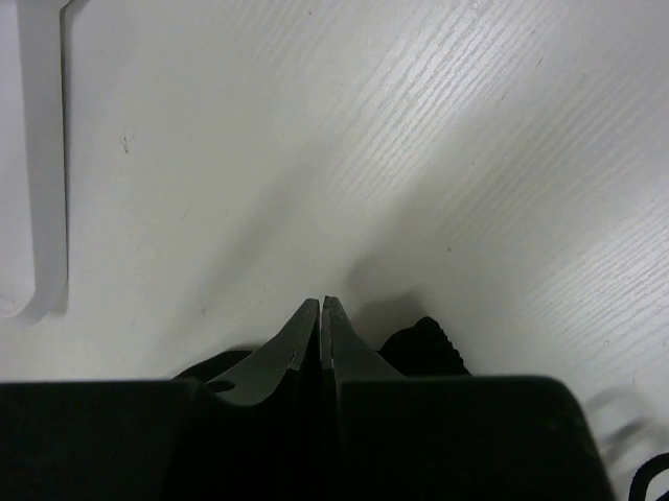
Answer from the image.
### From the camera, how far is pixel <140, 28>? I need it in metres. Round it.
0.18 m

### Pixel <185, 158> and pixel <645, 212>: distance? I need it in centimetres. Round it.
19 cm

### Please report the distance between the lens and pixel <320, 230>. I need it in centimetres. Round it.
19 cm

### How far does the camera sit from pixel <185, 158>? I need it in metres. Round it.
0.19 m

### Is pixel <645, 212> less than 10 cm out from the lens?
no

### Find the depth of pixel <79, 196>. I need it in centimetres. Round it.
22 cm

